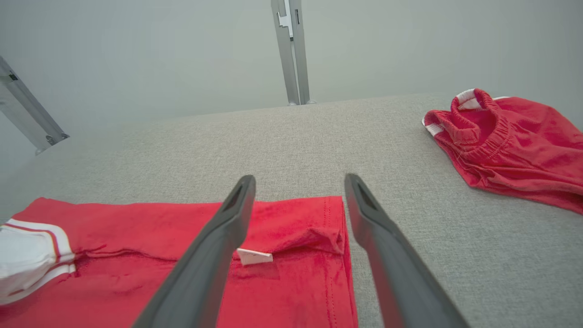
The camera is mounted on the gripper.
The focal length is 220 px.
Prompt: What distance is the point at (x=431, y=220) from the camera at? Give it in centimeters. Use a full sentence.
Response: The point at (x=431, y=220) lies at roughly 21.4 cm from the camera.

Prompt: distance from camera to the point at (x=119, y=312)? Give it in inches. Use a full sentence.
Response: Looking through the camera, the point at (x=119, y=312) is about 7.4 in away.

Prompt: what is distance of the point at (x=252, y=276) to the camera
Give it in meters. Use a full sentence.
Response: The range from the camera to the point at (x=252, y=276) is 0.193 m.

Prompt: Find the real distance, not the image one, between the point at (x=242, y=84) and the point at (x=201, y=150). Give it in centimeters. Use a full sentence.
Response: In the real scene, the point at (x=242, y=84) and the point at (x=201, y=150) are separated by 44.8 cm, point to point.

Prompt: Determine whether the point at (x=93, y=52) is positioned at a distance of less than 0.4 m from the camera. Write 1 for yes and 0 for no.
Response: 0

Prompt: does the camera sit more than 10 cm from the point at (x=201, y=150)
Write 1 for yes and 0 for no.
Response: 1

